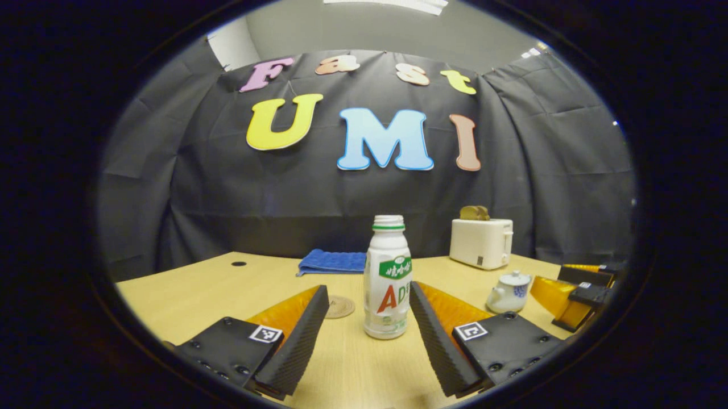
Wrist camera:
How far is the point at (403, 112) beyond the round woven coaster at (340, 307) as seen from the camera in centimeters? 37.0 cm
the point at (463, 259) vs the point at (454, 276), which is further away the point at (463, 259)
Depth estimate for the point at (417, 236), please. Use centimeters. 69.1 cm
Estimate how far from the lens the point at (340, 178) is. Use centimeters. 66.1 cm
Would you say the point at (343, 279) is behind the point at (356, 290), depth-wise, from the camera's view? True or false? true
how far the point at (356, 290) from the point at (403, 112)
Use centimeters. 79.3 cm
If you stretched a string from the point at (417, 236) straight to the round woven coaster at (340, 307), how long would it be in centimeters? 46.6 cm
